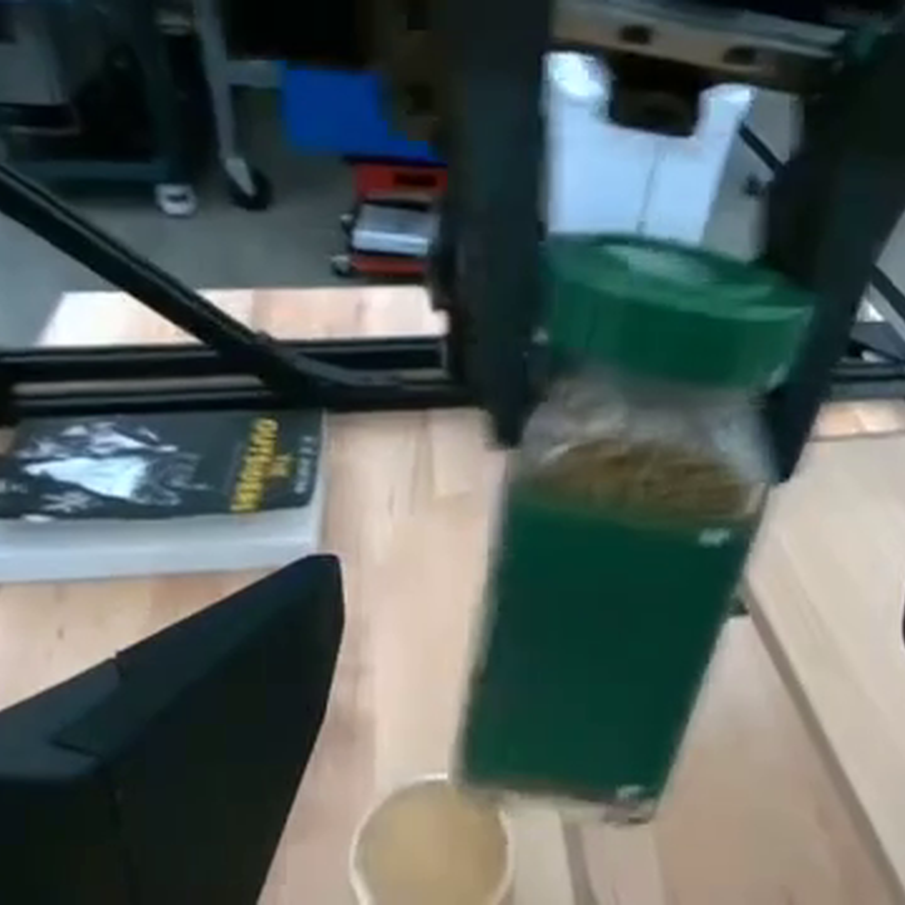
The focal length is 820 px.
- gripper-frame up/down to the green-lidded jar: Up by 0.012 m
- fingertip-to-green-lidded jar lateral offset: Right by 0.002 m
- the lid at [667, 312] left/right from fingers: Right by 0.005 m
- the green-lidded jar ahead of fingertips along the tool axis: 0.018 m
